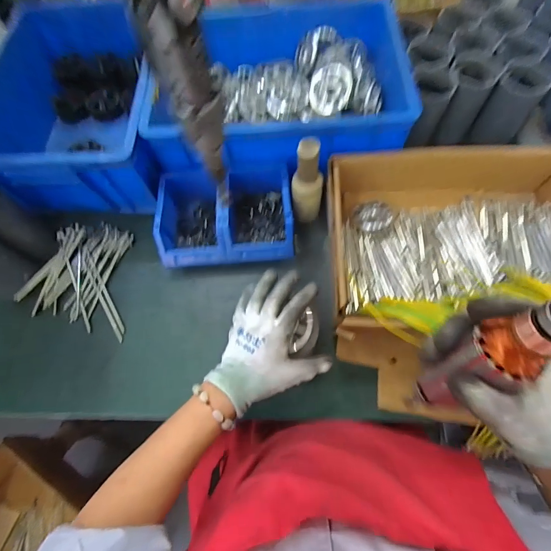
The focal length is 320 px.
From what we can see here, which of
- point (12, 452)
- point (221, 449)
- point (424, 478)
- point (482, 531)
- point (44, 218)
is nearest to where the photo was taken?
point (482, 531)

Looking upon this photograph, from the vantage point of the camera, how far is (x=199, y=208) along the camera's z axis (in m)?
0.581

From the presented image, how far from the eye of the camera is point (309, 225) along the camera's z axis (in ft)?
1.876

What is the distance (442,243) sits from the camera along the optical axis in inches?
19.48

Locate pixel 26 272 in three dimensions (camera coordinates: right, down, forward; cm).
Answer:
(-42.4, -0.5, 54.3)

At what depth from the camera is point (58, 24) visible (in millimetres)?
673

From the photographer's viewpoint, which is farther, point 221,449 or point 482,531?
point 221,449

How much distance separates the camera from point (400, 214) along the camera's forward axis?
0.529m

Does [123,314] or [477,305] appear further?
[123,314]

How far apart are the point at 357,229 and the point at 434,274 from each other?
0.132m

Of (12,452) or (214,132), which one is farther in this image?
(12,452)

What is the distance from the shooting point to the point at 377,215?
20.33 inches

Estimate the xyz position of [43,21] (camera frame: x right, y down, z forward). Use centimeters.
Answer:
(-47.2, -51.7, 64.8)

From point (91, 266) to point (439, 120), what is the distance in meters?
0.639

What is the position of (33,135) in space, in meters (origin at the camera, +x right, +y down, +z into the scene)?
(-0.465, -0.268, 0.612)

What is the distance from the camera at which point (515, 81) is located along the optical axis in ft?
1.685

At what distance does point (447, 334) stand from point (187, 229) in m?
0.452

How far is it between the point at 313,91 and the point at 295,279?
387 mm

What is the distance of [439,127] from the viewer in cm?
55.8

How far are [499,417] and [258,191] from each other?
0.472 m

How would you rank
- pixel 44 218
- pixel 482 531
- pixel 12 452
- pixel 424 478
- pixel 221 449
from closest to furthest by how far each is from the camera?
1. pixel 482 531
2. pixel 424 478
3. pixel 221 449
4. pixel 44 218
5. pixel 12 452

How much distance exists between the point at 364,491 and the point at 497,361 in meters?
0.134

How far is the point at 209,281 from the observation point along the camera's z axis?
542 millimetres
